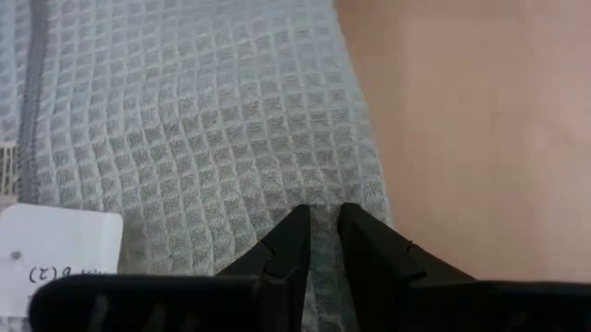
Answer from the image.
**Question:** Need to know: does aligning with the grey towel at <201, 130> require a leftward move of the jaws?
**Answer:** Yes.

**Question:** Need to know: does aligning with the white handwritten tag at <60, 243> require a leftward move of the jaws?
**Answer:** Yes.

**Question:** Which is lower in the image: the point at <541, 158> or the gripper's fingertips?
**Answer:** The gripper's fingertips.

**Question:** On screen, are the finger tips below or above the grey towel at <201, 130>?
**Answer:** Below.

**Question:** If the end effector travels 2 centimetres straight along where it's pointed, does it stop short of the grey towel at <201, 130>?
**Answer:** No.

